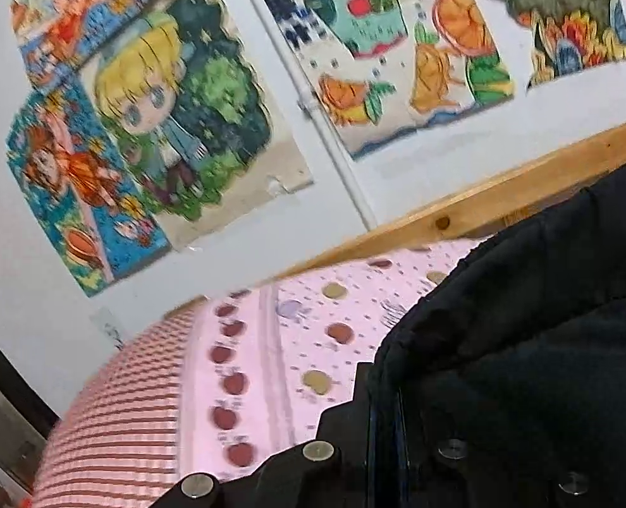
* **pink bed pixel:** 273,340
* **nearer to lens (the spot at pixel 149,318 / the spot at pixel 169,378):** The spot at pixel 169,378.
